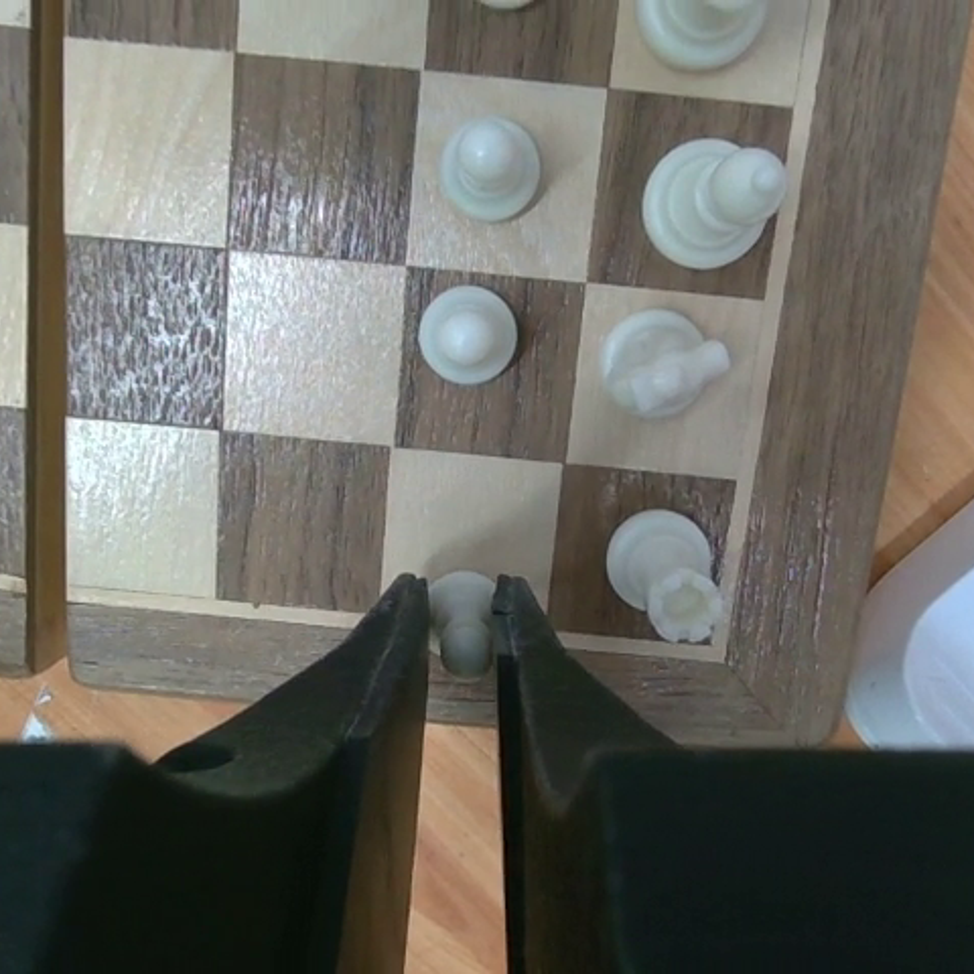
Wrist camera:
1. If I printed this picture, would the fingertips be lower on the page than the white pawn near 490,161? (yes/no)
yes
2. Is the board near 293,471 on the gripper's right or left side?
left
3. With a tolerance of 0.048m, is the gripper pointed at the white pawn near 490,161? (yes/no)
no
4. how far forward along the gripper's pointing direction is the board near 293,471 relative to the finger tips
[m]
approximately 0.018m
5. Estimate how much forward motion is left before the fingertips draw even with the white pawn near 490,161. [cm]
approximately 3.0cm
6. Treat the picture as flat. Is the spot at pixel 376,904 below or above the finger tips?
below
